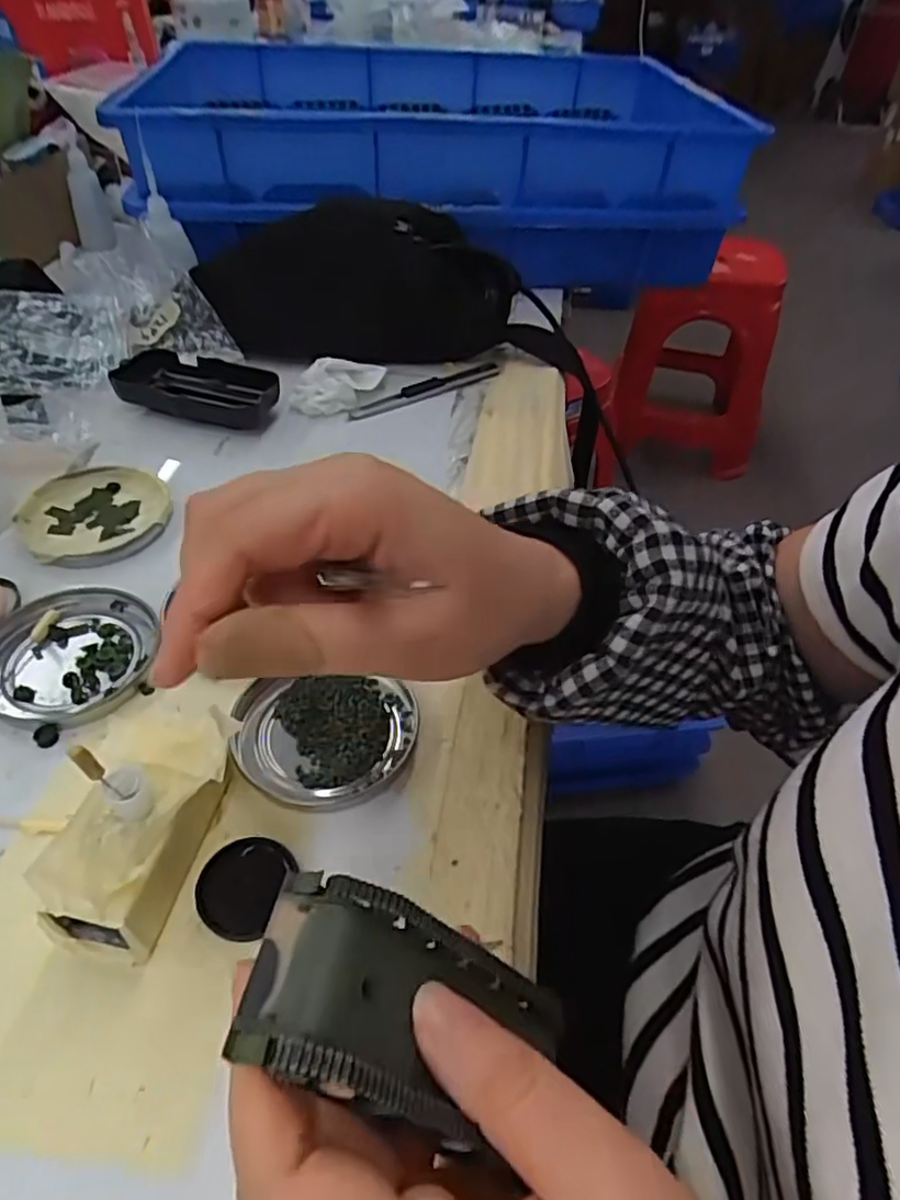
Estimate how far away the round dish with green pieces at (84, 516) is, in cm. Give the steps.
Endpoints: (22, 541), (169, 492)
Real span: about 8.9 cm
Apparent span = sqrt((169 - 22)^2 + (541 - 492)^2) = 155 px
Focal length: about 700 px
Distance from the camera = focal length * real span / apparent span = 700 * 8.9 / 155 = 40.2 cm
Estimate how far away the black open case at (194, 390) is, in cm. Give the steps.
Endpoints: (109, 372), (274, 405)
Real span: about 11.7 cm
Apparent span = sqrt((274 - 109)^2 + (405 - 372)^2) = 168 px
Distance from the camera = focal length * real span / apparent span = 700 * 11.7 / 168 = 48.7 cm
